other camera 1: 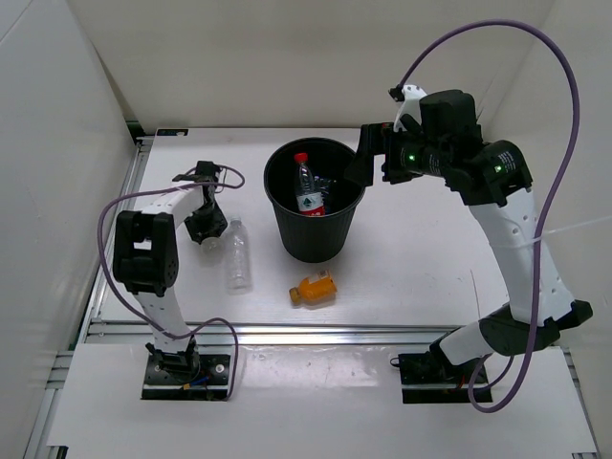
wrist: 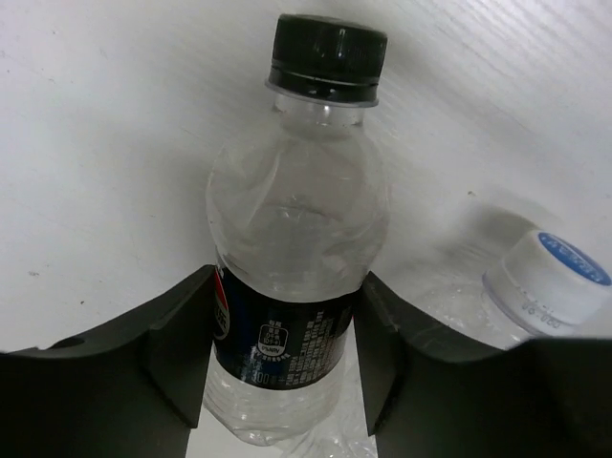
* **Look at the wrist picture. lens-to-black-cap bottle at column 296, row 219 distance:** 108 millimetres
